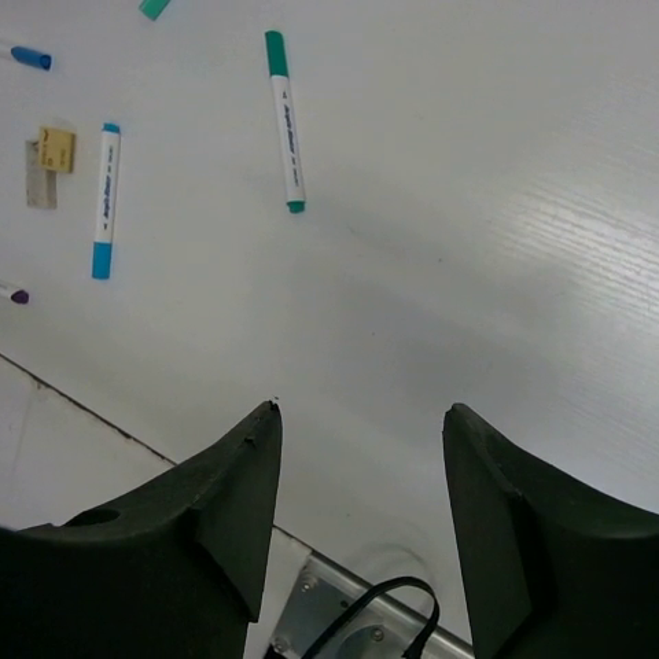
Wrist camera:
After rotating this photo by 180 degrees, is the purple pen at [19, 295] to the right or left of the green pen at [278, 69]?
right
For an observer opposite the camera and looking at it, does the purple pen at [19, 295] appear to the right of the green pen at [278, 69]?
yes
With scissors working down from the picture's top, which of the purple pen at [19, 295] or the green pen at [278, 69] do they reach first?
the green pen
